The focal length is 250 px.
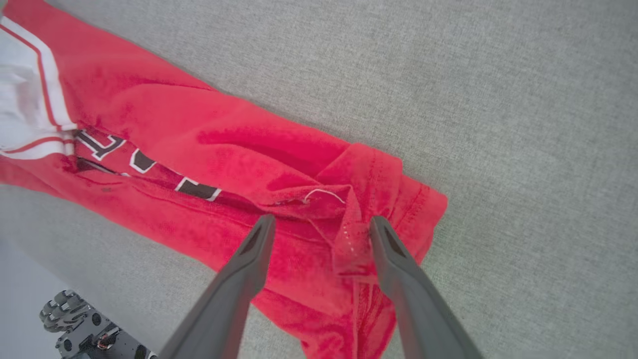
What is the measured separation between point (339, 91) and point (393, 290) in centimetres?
12.9

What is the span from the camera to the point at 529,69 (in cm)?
15.0

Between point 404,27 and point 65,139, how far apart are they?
0.27m

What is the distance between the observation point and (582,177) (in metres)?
0.14

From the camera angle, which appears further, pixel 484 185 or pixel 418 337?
pixel 484 185

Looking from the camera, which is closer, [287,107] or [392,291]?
[392,291]

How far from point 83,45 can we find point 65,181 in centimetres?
11.9

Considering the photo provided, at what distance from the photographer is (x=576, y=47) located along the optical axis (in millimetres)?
148

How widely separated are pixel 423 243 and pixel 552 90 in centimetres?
12.8

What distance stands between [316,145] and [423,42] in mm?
102

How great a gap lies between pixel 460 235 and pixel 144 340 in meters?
0.27

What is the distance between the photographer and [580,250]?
0.14 metres

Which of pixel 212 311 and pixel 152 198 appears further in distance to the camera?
pixel 152 198

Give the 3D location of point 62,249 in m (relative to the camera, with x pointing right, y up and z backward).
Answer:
(-0.245, -0.068, -0.224)

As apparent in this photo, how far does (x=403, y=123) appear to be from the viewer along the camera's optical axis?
0.519 feet

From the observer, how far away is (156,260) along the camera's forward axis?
0.639 ft

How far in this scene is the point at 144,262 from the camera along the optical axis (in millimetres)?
198

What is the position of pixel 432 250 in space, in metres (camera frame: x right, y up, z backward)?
(0.071, -0.044, -0.151)

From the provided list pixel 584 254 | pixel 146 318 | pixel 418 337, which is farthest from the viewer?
pixel 146 318

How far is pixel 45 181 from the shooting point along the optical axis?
193 mm

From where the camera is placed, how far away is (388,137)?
0.523 feet

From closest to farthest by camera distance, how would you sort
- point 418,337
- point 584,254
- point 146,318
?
point 418,337 → point 584,254 → point 146,318

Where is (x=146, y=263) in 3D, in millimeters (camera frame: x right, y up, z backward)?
(-140, -70, -197)
